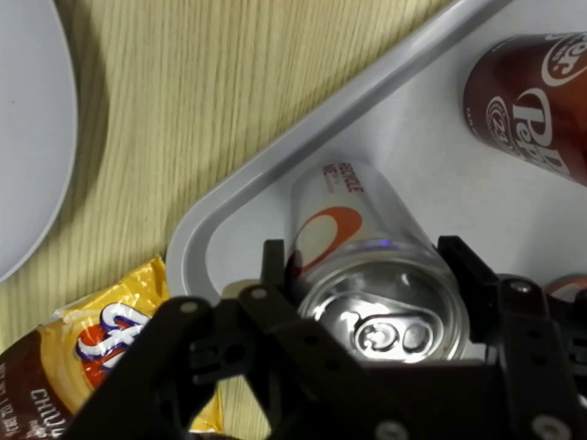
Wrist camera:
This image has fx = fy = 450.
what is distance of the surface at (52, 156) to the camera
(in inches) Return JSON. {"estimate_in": 9.1}
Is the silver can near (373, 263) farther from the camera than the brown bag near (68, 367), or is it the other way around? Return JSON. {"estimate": "brown bag"}
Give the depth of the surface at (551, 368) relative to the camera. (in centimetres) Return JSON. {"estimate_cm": 8.9}
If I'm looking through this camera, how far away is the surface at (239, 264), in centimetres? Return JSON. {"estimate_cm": 26.8}
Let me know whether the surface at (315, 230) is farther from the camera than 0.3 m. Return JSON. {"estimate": false}
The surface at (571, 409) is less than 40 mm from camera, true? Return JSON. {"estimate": false}
